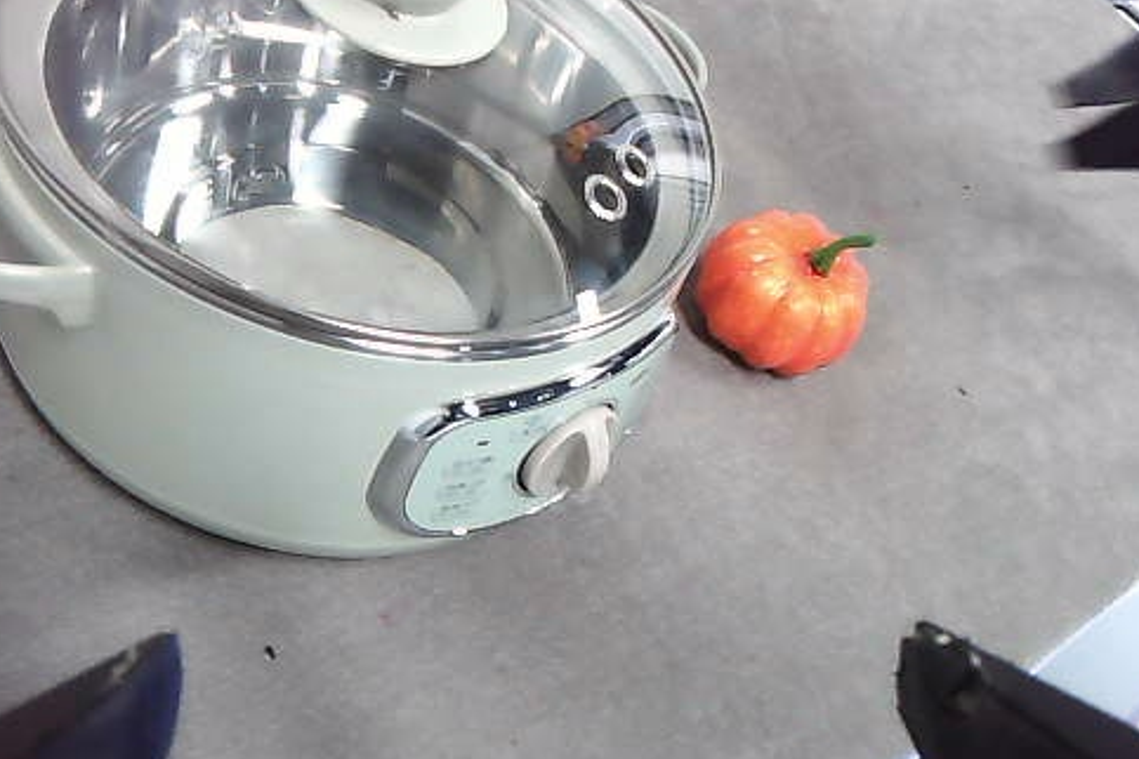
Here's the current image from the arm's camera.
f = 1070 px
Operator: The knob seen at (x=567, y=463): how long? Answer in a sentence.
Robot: The estimate for the length of the knob seen at (x=567, y=463) is 0.037 meters.
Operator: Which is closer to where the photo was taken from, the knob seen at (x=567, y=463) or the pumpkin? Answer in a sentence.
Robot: Between the knob seen at (x=567, y=463) and the pumpkin, the one that comes first in depth is the knob.
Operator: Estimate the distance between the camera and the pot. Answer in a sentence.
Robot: The estimated depth of the pot from the camera is 0.476 meters.
